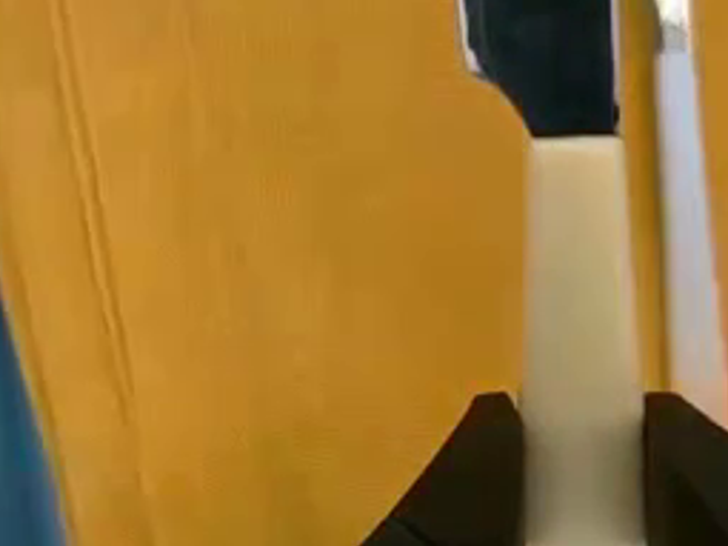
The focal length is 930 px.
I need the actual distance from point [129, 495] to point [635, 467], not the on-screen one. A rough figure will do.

Around 3 inches.

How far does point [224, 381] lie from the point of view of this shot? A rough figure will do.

5 inches, roughly.

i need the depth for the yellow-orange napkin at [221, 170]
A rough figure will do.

Roughly 5 inches.

